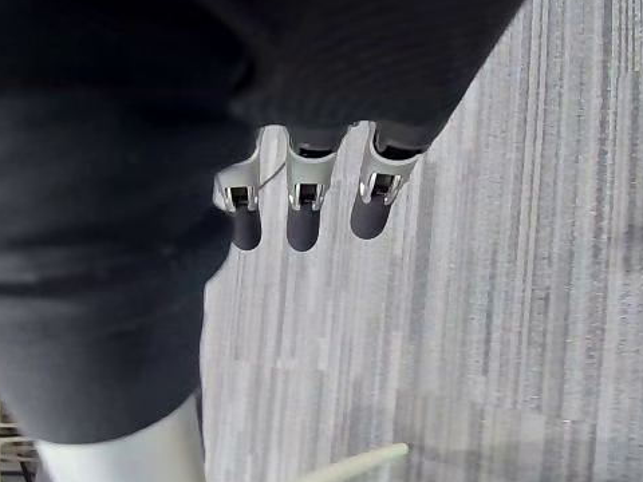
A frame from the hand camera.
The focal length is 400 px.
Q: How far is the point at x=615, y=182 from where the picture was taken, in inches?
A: ~23.3 inches.
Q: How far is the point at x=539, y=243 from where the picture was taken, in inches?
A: ~25.6 inches.
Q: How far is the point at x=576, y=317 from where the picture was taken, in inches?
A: ~23.2 inches.
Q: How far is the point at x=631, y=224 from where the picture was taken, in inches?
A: ~22.3 inches.
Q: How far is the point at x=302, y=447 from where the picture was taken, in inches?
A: ~38.7 inches.
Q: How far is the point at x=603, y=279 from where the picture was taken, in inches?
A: ~22.7 inches.
